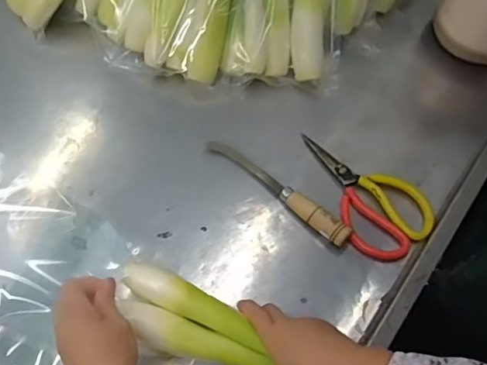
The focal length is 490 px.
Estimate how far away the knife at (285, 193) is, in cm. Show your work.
Opposite edges: (208, 143), (348, 241)
Physical span across the view ≈ 20.8 cm
Span in pixels = √((348 − 208)² + (241 − 143)²) = 171 px
Distance from the camera = focal length × physical span ÷ span in pixels = 490 × 20.8 ÷ 171 = 59.6 cm
